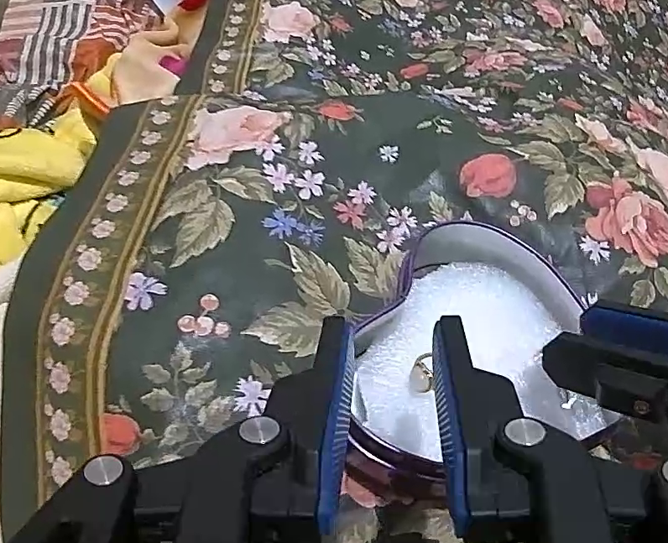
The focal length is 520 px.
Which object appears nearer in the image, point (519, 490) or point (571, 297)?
point (519, 490)

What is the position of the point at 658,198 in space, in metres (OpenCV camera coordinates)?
(0.174, -0.035, 0.237)

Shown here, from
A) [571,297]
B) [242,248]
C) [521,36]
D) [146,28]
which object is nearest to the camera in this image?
[571,297]

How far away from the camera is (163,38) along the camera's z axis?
49.9cm

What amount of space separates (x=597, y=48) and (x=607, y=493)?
62.9 cm

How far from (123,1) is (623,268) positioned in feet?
2.766

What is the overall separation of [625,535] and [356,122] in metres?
0.229

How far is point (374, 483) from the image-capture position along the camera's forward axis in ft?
0.527

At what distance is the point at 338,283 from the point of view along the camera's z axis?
0.207m

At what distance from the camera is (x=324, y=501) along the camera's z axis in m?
0.071

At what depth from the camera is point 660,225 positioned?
22.0cm

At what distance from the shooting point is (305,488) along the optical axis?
7.2 cm

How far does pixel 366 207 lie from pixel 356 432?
11.5 cm

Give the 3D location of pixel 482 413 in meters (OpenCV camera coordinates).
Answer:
(0.026, 0.026, 0.087)

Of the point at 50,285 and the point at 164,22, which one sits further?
the point at 164,22

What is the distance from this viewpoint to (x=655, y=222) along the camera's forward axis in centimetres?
22.0

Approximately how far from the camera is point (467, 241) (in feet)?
0.629

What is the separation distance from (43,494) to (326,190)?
18.1cm

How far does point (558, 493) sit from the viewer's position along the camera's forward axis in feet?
0.205

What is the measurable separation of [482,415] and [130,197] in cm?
19.5

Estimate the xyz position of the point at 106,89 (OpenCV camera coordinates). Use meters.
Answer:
(-0.218, -0.161, 0.429)

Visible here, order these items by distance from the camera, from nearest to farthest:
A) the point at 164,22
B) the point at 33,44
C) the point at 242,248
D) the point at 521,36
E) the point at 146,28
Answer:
the point at 242,248 < the point at 521,36 < the point at 164,22 < the point at 33,44 < the point at 146,28
